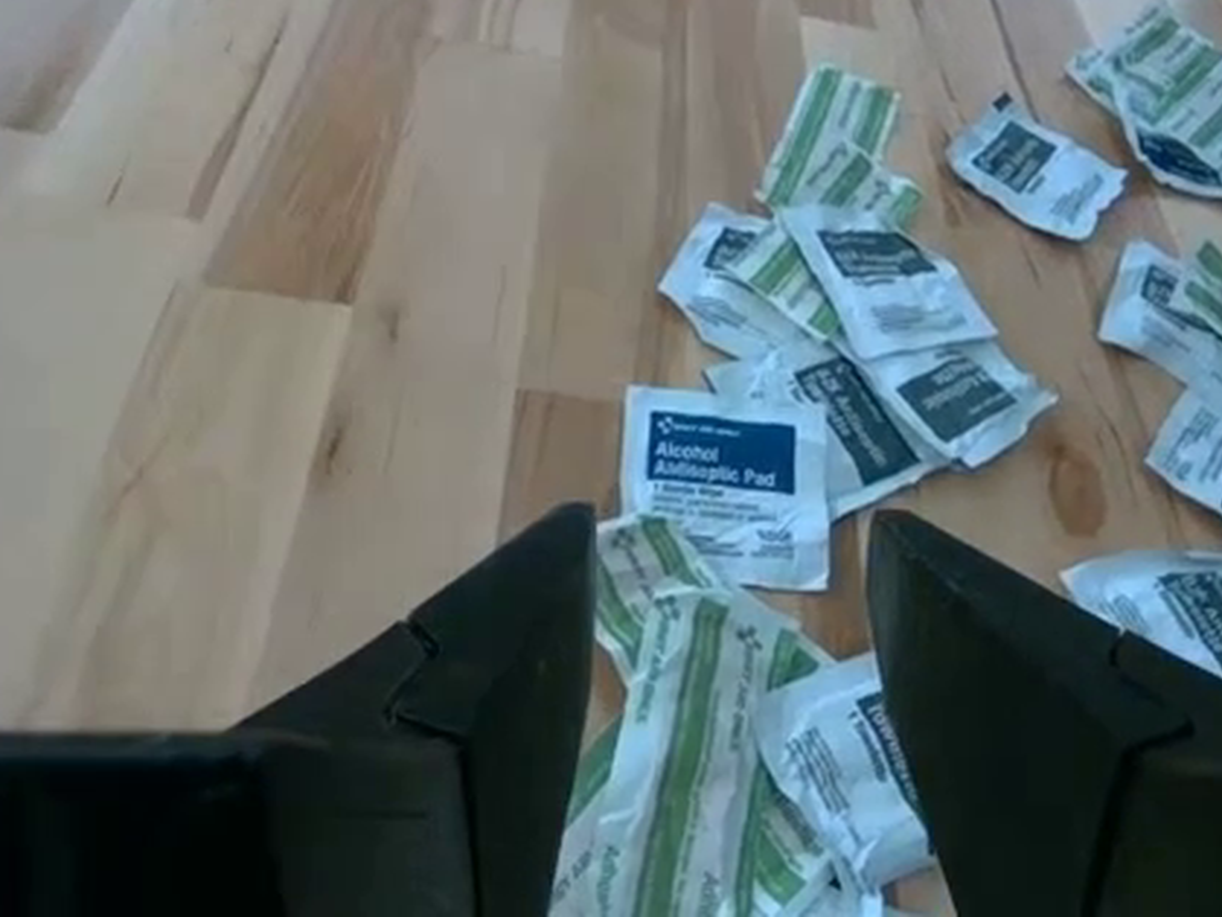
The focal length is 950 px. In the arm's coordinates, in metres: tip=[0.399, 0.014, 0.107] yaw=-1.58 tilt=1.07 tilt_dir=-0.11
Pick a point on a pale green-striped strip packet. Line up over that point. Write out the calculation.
Pale green-striped strip packet: pixel (670, 714)
Spot straight below the gripper: (622, 819)
Error right in the picture ≈ 0.008 m
Error up in the picture ≈ 0.020 m
Picture right, in the arm's axes = (cos(yaw), sin(yaw)) = (cos(-1.58), sin(-1.58)) = (-0.009, -1.000)
Picture up, in the arm's axes = (-sin(yaw), cos(yaw)) = (1.000, -0.009)
Move = error right × picture right + error up × picture up = 0.008 × (-0.009, -1.000) + 0.020 × (1.000, -0.009) = (0.020, -0.008) m
Goal = tip + move = (0.399, 0.014) + (0.020, -0.008) = (0.419, 0.006) m
Length of the move = √(0.020² + (-0.008)²) = 0.022 m
Lined up before the move (within 0.02 m)? 0.022 ≥ 0.02, so no
